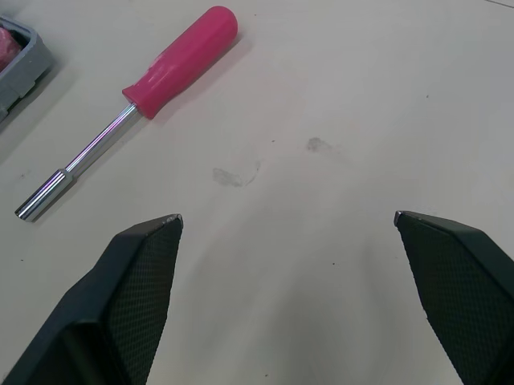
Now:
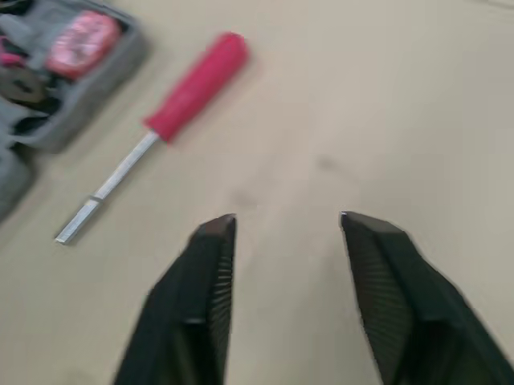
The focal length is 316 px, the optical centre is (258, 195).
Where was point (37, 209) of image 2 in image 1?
out of view
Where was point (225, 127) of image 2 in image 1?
[210, 103]
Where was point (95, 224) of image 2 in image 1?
[62, 199]
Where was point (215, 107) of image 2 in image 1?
[200, 82]
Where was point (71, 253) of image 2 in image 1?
[31, 231]
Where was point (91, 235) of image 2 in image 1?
[56, 211]
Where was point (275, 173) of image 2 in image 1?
[262, 153]
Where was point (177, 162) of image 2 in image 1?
[157, 137]
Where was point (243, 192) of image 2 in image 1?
[228, 171]
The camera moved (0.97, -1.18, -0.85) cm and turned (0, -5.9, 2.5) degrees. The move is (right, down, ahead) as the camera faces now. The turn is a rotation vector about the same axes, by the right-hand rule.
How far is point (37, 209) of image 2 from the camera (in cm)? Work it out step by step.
In image 1: out of view, so can't triangulate
Depth by eye ~ 21.3 cm
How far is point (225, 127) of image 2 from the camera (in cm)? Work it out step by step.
In image 1: (210, 103)
Lens distortion: small
Corrected for the turn = (210, 103) rotated by (0, 5.9, -2.5) degrees = (239, 105)
Parallax in y = 105 - 127 = -22 px
Pixels from centre = 105 - 195 = -90 px
Depth = (focal length * move down - pixels from centre * move ahead) / parallax = (316 * (-1.18) - (-90) * (-0.85)) / (-22) = (-372.88 - 76.5) / (-22) = -449.38 / (-22) = 20.4 cm
